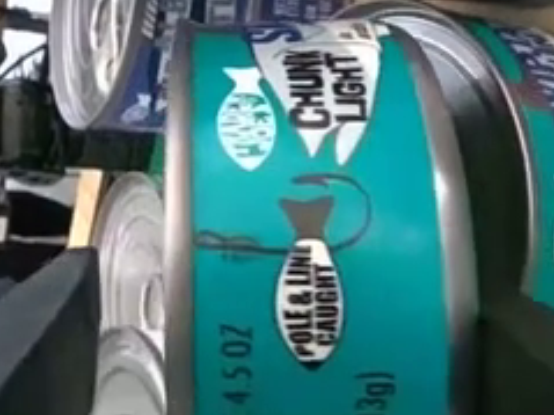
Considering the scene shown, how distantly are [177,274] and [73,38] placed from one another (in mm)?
172

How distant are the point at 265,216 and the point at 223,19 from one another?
0.11 m

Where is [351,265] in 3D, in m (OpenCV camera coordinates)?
(0.008, 0.006, 0.087)

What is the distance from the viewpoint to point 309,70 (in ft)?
0.32

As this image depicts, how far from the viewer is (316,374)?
3.39 inches

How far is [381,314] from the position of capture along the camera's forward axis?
3.41 inches

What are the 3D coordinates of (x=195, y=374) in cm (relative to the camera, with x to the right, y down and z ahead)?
(-0.9, 1.9, 8.6)

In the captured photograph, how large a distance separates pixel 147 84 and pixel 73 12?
6.2 centimetres

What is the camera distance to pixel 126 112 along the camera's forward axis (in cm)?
20.4

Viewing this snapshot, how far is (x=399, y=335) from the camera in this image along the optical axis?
8.7 centimetres

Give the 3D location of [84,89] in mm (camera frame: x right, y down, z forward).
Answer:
(-60, -37, 229)

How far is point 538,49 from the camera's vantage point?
14.4 cm

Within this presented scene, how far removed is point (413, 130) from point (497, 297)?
2.2 cm

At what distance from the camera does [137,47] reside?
0.19 m

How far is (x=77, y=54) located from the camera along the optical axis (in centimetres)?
23.3

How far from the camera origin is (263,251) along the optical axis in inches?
3.39
